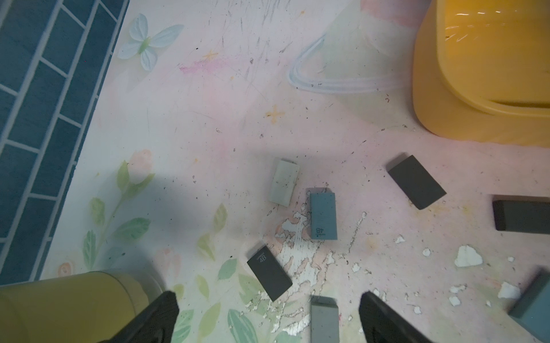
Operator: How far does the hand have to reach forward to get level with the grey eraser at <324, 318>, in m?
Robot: About 0.040 metres.
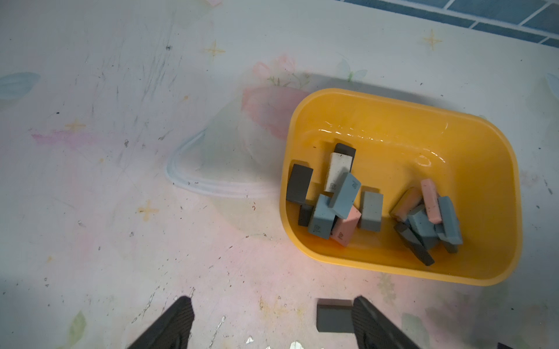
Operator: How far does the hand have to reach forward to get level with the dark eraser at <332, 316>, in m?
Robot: About 0.072 metres.
